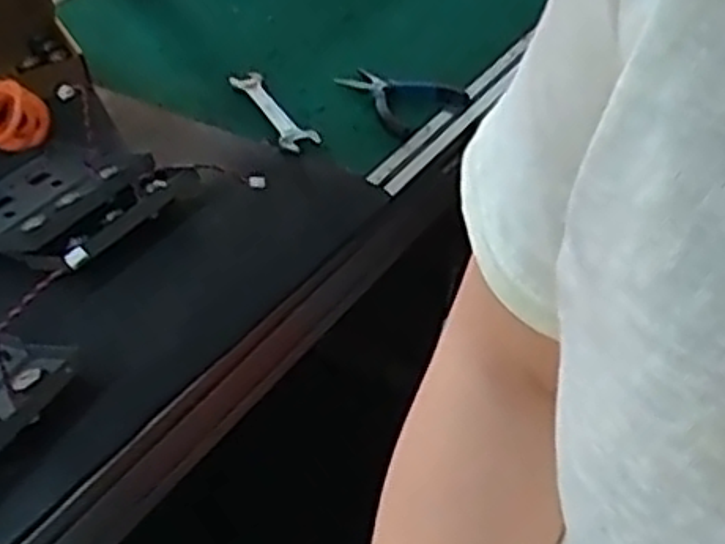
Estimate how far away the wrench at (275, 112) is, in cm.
100.7
